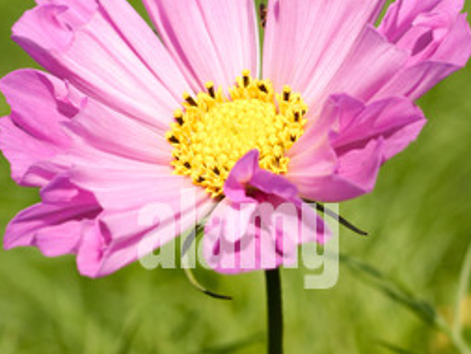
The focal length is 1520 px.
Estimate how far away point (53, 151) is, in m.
0.210
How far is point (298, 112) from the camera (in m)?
0.222
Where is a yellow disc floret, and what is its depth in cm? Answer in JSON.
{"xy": [235, 131], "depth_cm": 22.5}
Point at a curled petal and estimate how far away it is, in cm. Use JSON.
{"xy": [321, 6], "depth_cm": 21.3}
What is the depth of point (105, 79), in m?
0.223
